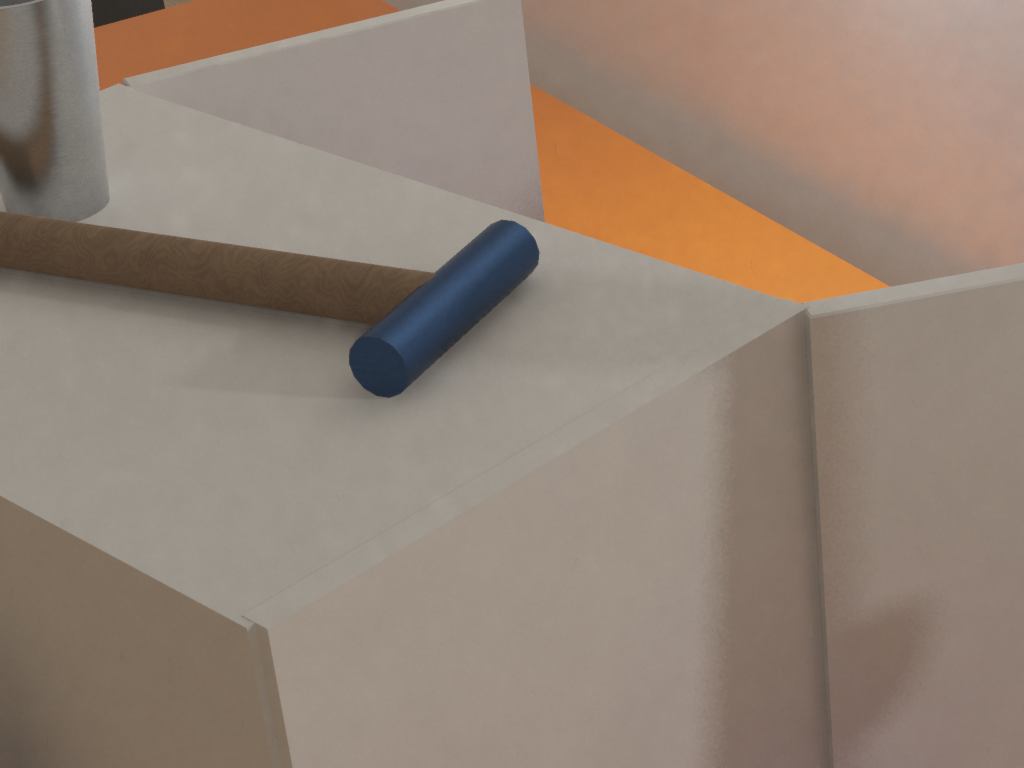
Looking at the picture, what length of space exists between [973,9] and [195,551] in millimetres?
833

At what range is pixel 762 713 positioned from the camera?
3.447ft

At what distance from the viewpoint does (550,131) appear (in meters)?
1.94

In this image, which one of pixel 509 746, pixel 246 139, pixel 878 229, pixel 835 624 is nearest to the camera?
pixel 509 746

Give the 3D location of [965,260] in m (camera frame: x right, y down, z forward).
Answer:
(0.301, -0.082, 1.640)

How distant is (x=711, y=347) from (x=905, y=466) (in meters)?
0.11

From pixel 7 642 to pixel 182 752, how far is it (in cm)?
11.3

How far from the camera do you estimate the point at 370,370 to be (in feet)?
3.15

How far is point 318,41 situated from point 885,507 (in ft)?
1.51

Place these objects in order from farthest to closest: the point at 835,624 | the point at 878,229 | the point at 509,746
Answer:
1. the point at 878,229
2. the point at 835,624
3. the point at 509,746

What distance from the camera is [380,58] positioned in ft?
4.44

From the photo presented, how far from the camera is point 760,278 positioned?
1.67 metres

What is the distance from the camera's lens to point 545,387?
0.96 meters

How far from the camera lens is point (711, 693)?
1020mm

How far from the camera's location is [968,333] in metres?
1.00

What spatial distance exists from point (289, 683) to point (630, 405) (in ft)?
0.59

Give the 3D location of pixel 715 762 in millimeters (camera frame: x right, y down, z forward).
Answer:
(85, 159, 1036)

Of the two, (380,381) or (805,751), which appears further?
(805,751)

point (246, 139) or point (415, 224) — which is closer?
point (415, 224)

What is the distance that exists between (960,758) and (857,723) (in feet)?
0.18

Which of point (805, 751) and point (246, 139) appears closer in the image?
point (805, 751)

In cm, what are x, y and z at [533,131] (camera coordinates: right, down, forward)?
(1.2, -14.4, 140.8)

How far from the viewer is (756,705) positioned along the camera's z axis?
1.05m
